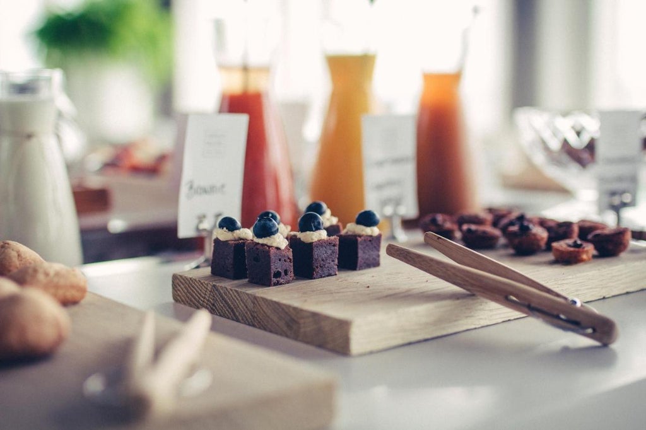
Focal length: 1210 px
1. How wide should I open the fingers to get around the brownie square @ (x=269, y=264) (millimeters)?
About 31 millimetres across.
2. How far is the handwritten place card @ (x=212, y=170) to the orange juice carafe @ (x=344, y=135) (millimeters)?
Close to 223 millimetres.
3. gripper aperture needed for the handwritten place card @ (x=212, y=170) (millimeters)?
That'd be about 56 millimetres.
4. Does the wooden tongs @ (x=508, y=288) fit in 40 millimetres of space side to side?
yes
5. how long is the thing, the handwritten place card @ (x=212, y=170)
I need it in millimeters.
I'd guess 114 millimetres.
